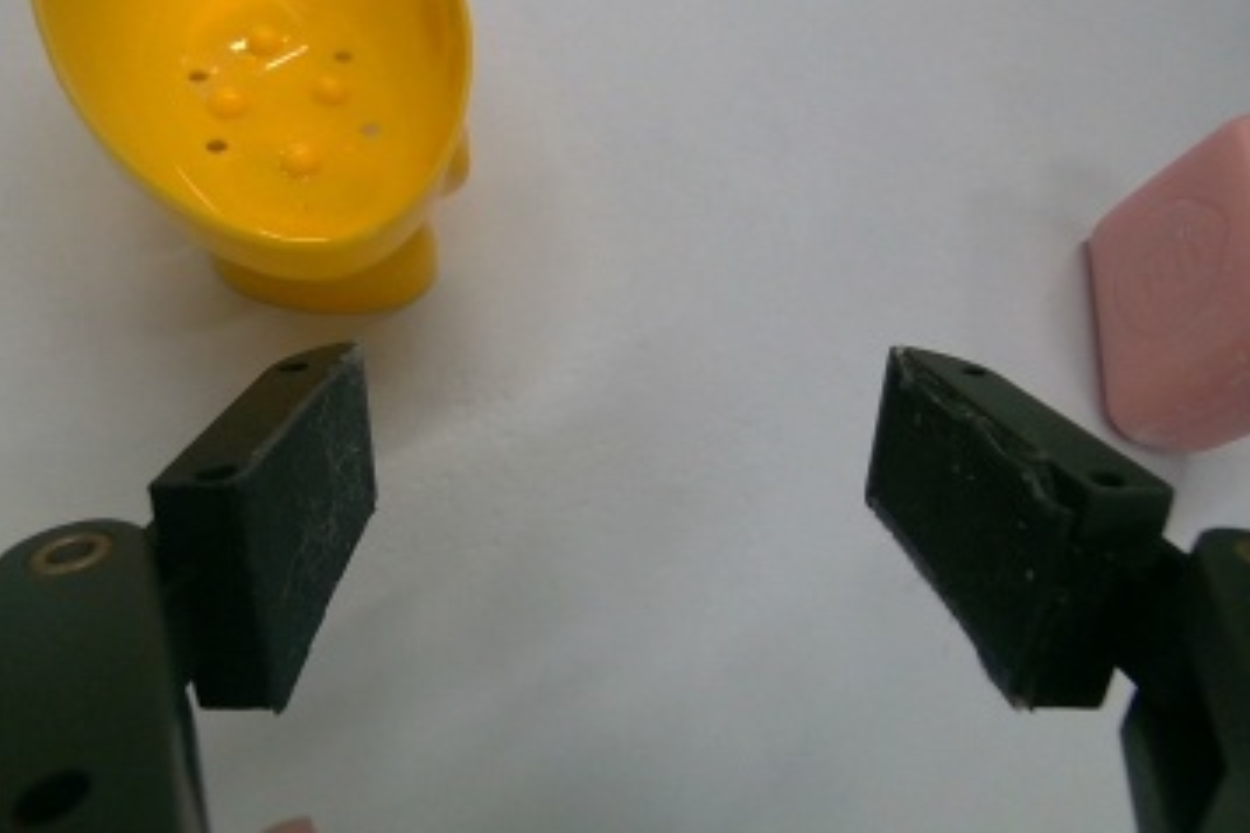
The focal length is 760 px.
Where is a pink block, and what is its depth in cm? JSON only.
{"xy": [1206, 285], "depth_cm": 18.1}
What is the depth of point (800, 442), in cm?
18.1
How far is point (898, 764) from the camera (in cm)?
15.1
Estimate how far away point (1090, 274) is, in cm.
22.9
